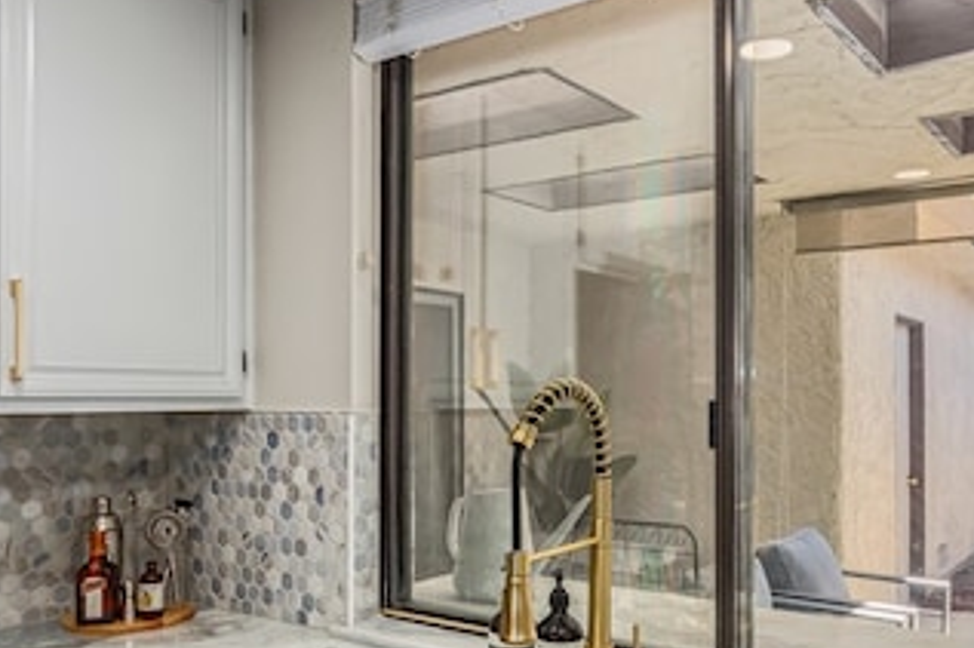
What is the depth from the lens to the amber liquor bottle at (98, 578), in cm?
190.8
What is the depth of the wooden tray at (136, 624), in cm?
190.2
